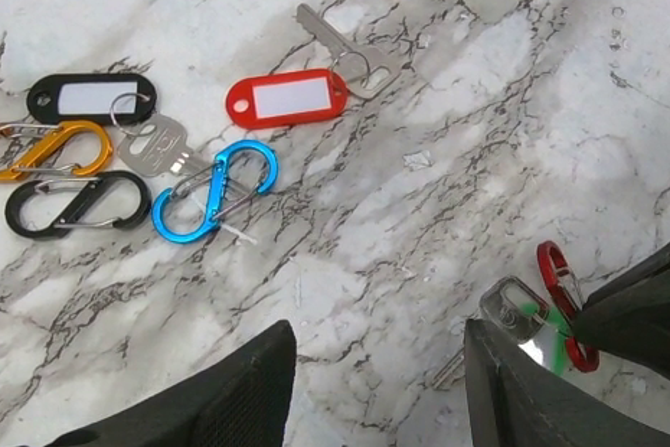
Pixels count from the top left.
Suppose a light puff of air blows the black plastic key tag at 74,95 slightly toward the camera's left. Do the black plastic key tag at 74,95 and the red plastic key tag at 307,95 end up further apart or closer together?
Further apart
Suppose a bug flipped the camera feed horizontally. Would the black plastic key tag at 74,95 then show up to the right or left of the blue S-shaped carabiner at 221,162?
Right
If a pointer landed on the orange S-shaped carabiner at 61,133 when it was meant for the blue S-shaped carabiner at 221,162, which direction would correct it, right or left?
Right
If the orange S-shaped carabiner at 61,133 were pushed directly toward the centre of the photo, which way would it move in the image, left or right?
Right
